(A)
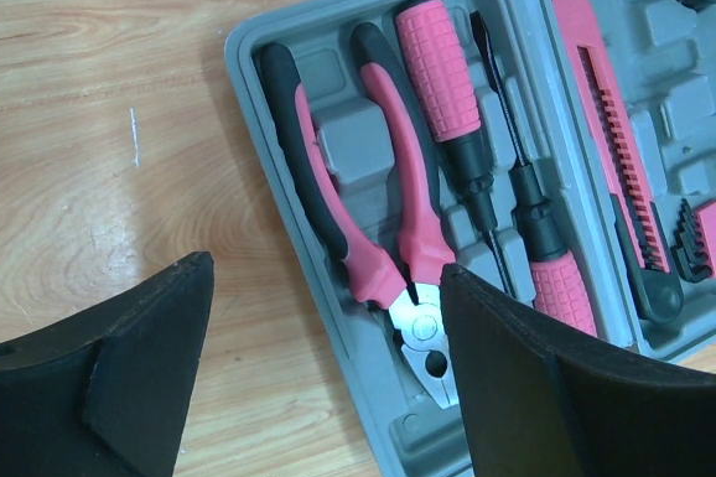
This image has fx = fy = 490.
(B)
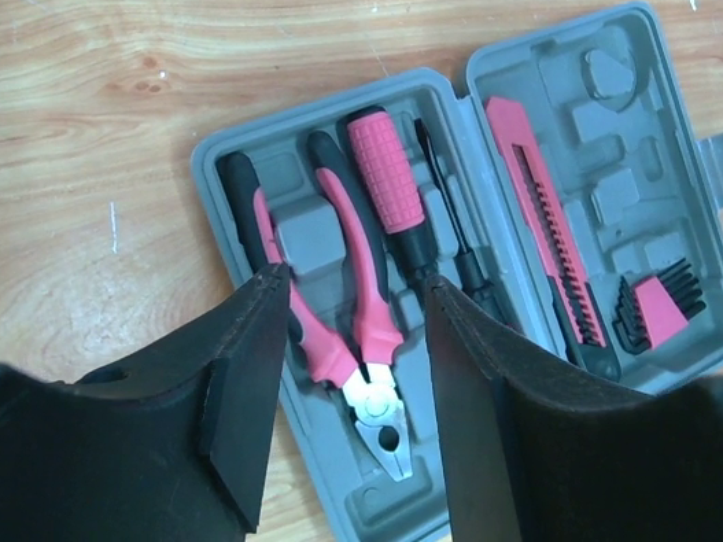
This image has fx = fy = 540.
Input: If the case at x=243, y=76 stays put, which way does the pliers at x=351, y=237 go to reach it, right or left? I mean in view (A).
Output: Left
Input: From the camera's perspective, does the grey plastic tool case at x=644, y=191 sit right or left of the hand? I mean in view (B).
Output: Right
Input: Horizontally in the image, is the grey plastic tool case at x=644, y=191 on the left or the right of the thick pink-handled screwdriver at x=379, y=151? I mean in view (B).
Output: Right
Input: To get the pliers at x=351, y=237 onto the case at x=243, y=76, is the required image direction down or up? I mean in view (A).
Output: Up
